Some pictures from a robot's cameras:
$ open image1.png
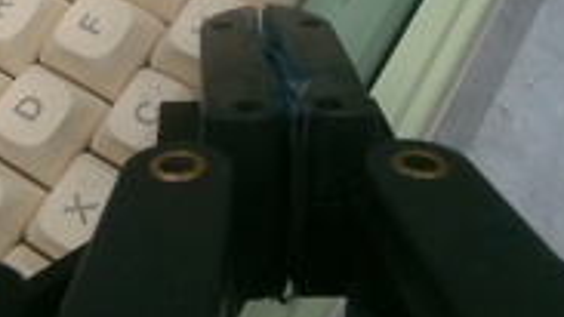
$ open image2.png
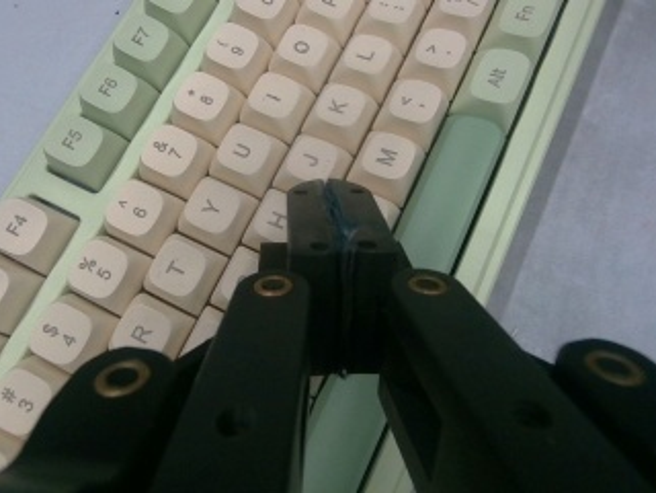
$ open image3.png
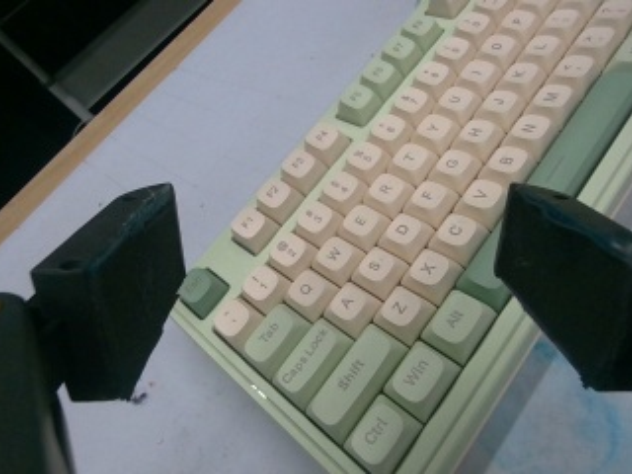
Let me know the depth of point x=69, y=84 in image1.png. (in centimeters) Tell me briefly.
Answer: Close to 11.4 centimeters.
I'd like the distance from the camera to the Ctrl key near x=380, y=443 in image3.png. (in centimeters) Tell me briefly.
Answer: Around 13.8 centimeters.
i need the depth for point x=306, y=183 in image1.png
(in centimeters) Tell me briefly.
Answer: About 8.4 centimeters from the camera.
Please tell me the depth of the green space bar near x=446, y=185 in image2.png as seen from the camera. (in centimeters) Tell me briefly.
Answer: Roughly 12.1 centimeters.
